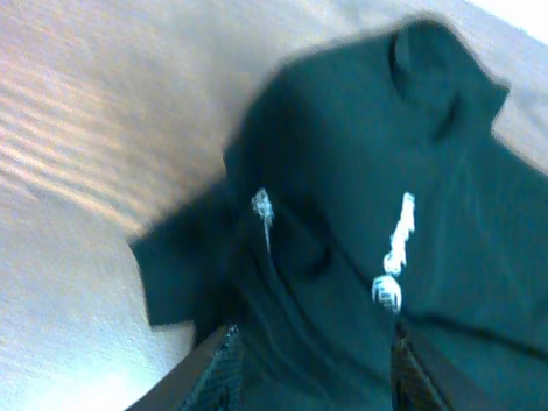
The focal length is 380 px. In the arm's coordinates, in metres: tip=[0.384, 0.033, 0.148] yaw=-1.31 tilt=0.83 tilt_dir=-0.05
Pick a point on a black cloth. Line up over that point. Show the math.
Black cloth: at (539, 283)
Going straight down, the gripper lands at: (225, 336)
Gap right in the picture: about 0.261 m
Gap up in the picture: about 0.045 m
Picture right, in the arm's axes = (cos(yaw), sin(yaw)) = (cos(-1.31), sin(-1.31)) = (0.258, -0.966)
Picture up, in the arm's axes = (-sin(yaw), cos(yaw)) = (0.966, 0.258)
Move = gap right * picture right + gap up * picture up = 0.261 * (0.258, -0.966) + 0.045 * (0.966, 0.258) = (0.111, -0.241) m
Target = tip + move = (0.384, 0.033) + (0.111, -0.241) = (0.495, -0.208) m
Distance to move = sqrt(0.111^2 + (-0.241)^2) = 0.265 m
Already lined up (within 0.02 m)? 0.265 >= 0.02, so no
